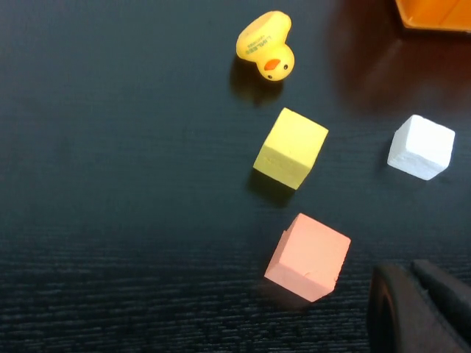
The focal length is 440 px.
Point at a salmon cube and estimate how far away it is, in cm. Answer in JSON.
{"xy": [308, 257], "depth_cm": 26.4}
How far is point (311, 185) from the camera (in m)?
0.33
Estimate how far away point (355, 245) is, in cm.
31.8
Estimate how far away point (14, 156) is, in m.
0.30
